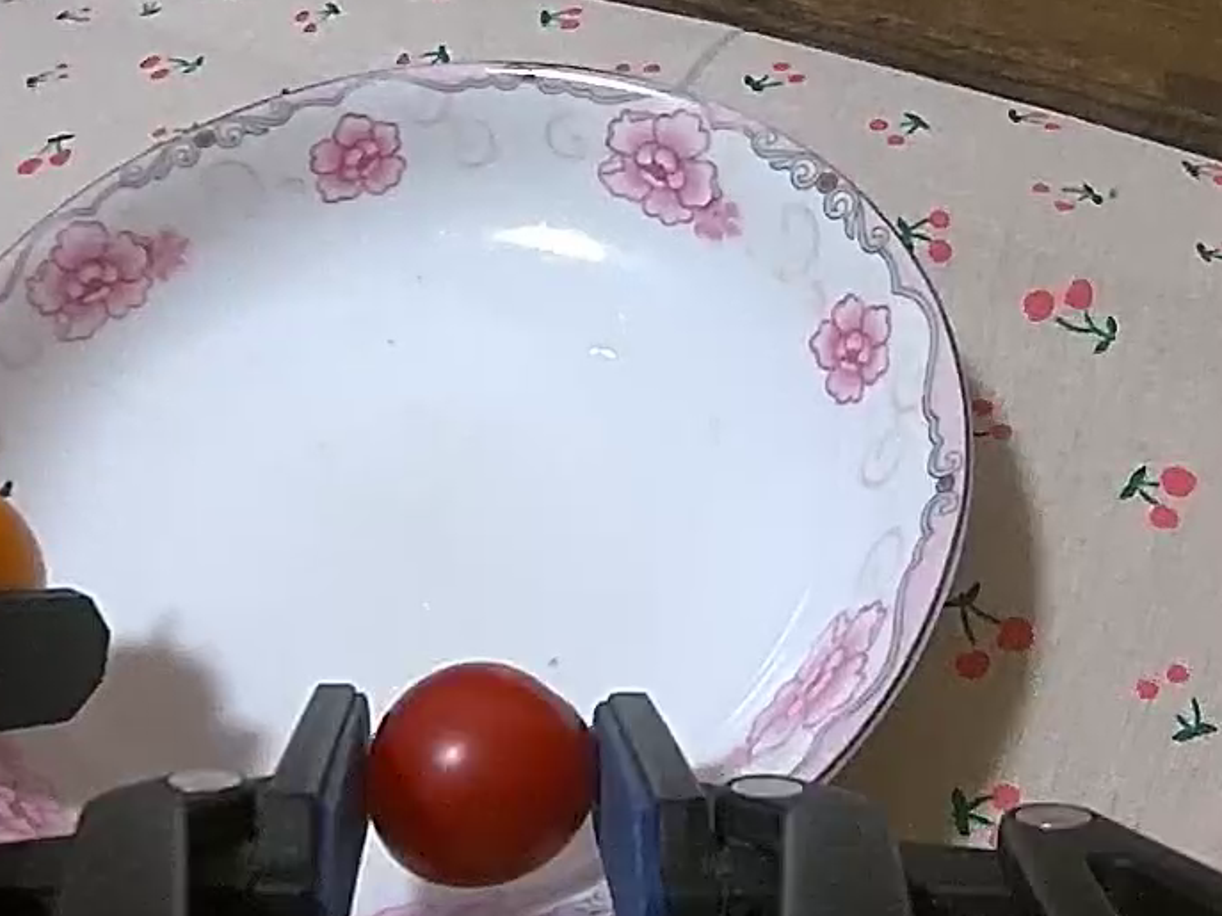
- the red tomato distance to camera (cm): 13
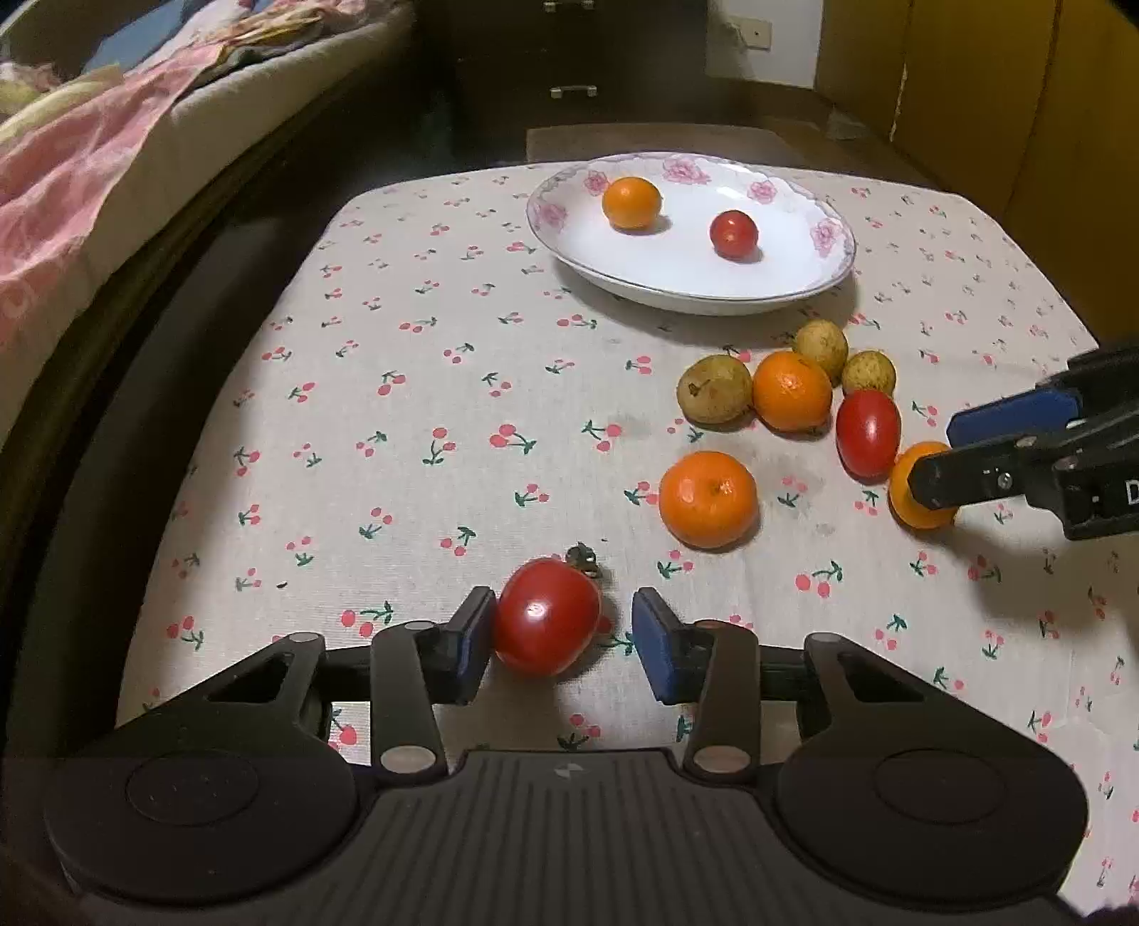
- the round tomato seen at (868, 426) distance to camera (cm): 18
